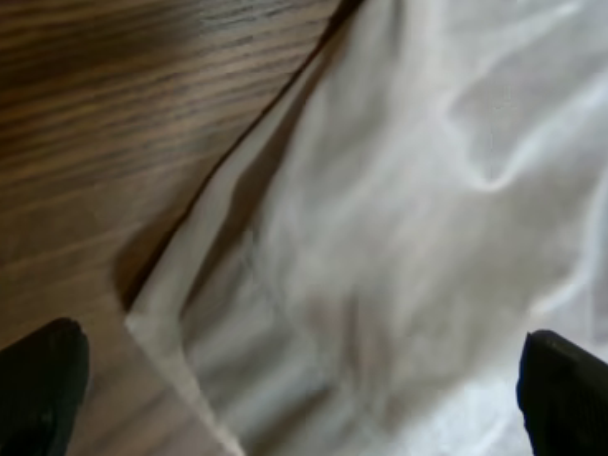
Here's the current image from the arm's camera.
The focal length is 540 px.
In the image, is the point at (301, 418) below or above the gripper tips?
Below.
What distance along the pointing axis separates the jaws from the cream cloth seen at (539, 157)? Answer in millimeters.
84 millimetres.
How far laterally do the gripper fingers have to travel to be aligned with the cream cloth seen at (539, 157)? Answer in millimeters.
Right: 75 millimetres.
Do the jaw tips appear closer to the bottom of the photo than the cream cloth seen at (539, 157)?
Yes.
